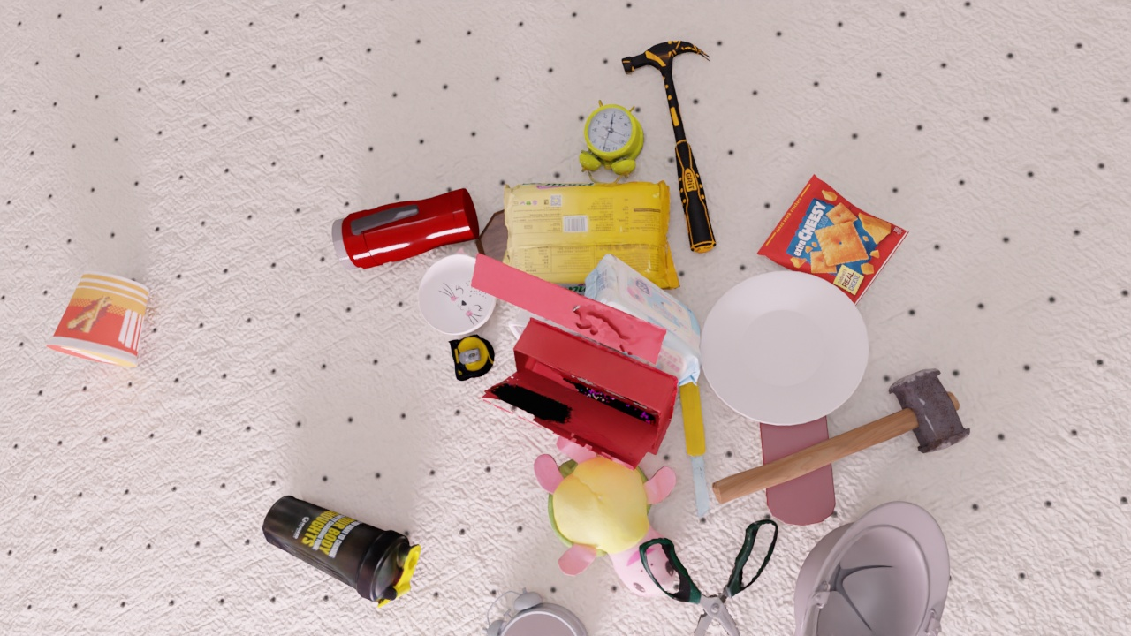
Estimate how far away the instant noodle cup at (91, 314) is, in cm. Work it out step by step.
Edge pixels: (47, 340), (137, 360)
Real size across the line of sight: about 14.1 cm
Size in pixels = sqrt((137 - 47)^2 + (360 - 340)^2) = 92 px
Focal length: about 810 px
Depth = focal length * real size / size in pixels = 810 * 14.1 / 92 = 124.1 cm
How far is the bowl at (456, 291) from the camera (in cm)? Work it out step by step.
Edge pixels: (457, 253), (457, 336)
Real size across the line of sight: about 11.9 cm
Size in pixels = 336 - 253 = 83 px
Depth = focal length * real size / size in pixels = 810 * 11.9 / 83 = 116.1 cm
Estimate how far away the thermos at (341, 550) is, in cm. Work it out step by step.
Edge pixels: (267, 512), (411, 579)
Real size across the line of sight: about 22.0 cm
Size in pixels = sqrt((411 - 267)^2 + (579 - 512)^2) = 159 px
Depth = focal length * real size / size in pixels = 810 * 22.0 / 159 = 112.1 cm
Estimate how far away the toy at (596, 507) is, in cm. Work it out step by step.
Edge pixels: (567, 440), (567, 575)
Real size across the line of sight: about 17.6 cm
Size in pixels = 575 - 440 = 135 px
Depth = focal length * real size / size in pixels = 810 * 17.6 / 135 = 105.6 cm
